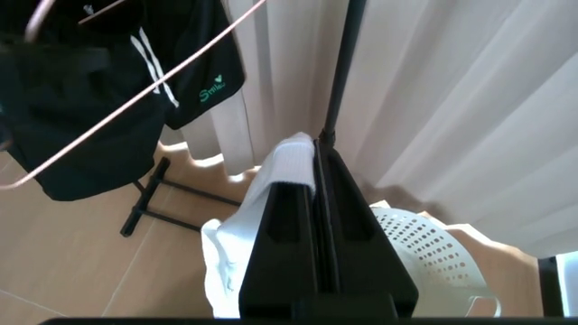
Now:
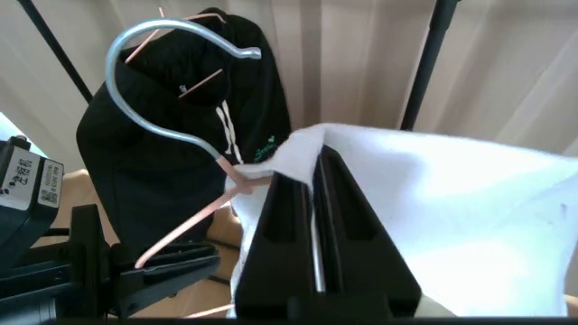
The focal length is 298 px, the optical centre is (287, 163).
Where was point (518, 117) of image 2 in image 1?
[476, 70]
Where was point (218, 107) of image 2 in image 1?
[133, 37]
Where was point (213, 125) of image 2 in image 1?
[130, 59]
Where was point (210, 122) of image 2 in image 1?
[126, 54]
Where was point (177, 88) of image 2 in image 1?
[80, 8]
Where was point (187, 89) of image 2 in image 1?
[93, 12]
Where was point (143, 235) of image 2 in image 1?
[63, 179]
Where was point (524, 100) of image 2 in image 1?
[483, 51]
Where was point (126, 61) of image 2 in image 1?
out of view
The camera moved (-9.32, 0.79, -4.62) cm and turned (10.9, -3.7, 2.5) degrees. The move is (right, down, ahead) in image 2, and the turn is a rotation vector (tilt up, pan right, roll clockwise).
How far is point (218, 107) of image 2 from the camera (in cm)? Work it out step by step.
Same point in image 1: (133, 37)
Lens distortion: small
Without the rotation = (133, 37) rotated by (-10.9, 3.7, -2.5) degrees = (161, 108)
Parallax in x = 161 - 218 = -57 px
Pixels from centre = 161 - 287 = -126 px
Depth = (focal length · move right - pixels from centre · move ahead) / parallax = (298 · (-9.32) - (-126) · (-4.62)) / (-57) = (-2777.36 - 582.12) / (-57) = -3359.48 / (-57) = 58.9 cm
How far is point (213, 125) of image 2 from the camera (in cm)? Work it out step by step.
Same point in image 1: (130, 59)
Lens distortion: small
Without the rotation = (130, 59) rotated by (-10.9, 3.7, -2.5) degrees = (157, 127)
Parallax in x = 157 - 213 = -56 px
Pixels from centre = 157 - 287 = -130 px
Depth = (focal length · move right - pixels from centre · move ahead) / parallax = (298 · (-9.32) - (-130) · (-4.62)) / (-56) = (-2777.36 - 600.6) / (-56) = -3377.96 / (-56) = 60.3 cm
